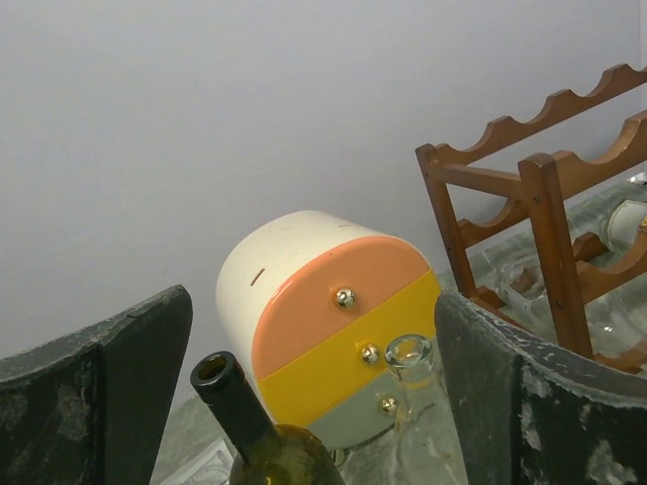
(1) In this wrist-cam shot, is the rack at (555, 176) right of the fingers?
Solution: yep
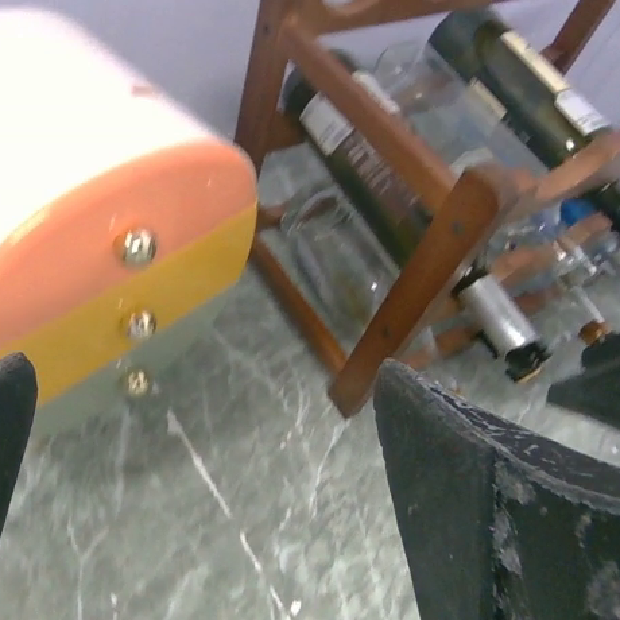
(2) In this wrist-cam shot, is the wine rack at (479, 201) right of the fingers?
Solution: yep
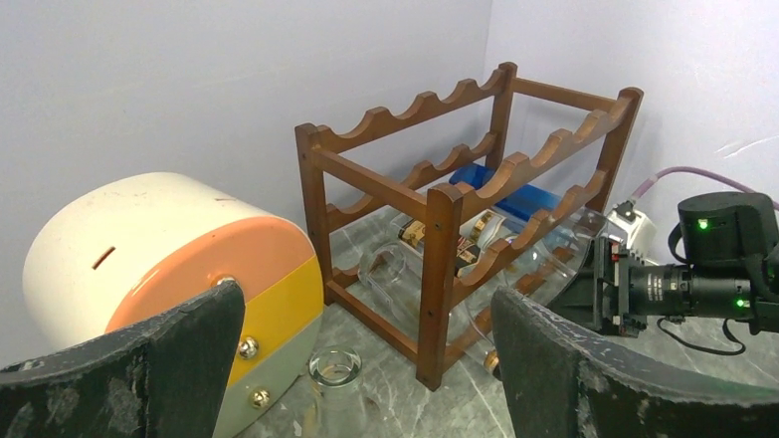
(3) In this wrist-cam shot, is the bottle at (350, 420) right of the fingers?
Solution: nope
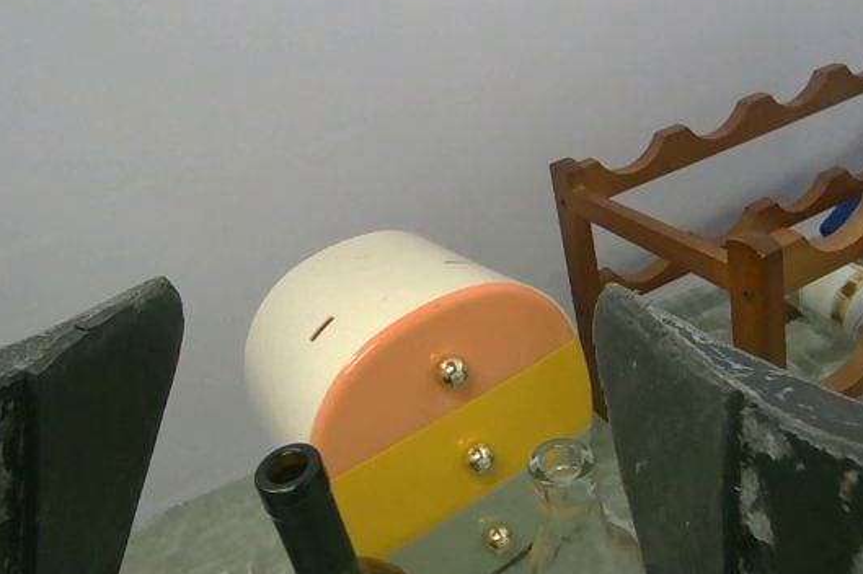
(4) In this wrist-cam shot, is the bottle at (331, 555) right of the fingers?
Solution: nope
